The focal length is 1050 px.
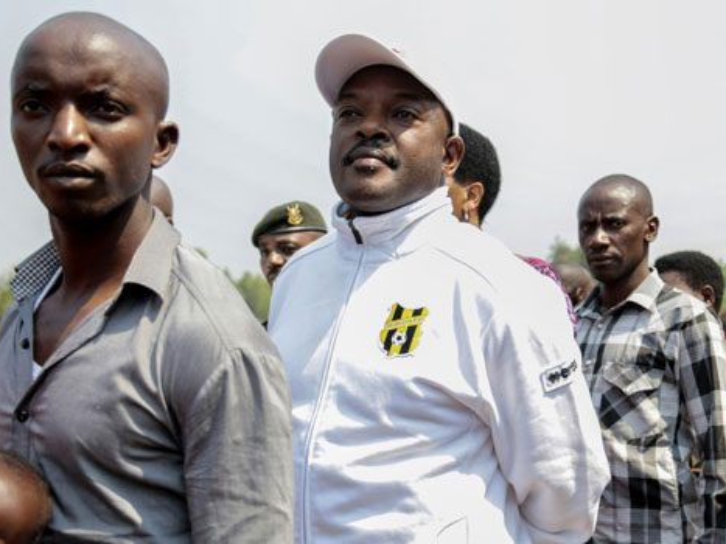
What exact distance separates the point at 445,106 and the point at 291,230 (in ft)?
7.17

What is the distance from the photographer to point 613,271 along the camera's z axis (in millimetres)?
4856

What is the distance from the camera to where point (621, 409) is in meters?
4.35

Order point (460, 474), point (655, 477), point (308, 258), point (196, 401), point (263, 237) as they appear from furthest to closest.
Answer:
point (263, 237) > point (655, 477) > point (308, 258) > point (460, 474) > point (196, 401)

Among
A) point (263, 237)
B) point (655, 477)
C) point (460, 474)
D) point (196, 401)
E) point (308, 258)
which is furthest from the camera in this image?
point (263, 237)

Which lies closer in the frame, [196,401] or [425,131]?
[196,401]

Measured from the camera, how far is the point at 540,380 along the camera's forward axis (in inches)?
110

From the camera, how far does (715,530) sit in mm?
4224

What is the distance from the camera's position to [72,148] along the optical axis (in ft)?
6.18

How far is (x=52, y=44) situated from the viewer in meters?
1.91

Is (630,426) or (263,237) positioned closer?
(630,426)

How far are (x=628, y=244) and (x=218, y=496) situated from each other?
139 inches

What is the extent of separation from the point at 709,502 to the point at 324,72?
2.39m

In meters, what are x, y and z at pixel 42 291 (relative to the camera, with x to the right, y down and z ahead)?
(-0.66, 0.04, 2.16)

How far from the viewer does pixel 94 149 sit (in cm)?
190

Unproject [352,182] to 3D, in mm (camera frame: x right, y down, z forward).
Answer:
(-31, -258, 3019)

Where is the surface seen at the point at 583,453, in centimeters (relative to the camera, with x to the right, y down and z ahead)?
(60, 49, 283)

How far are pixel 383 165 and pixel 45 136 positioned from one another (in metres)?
1.27

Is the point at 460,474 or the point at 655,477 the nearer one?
the point at 460,474

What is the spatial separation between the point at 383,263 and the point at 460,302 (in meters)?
0.29

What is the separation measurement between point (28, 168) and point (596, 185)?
3.60m

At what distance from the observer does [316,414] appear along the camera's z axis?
2.78 metres

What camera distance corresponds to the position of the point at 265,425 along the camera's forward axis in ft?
5.96
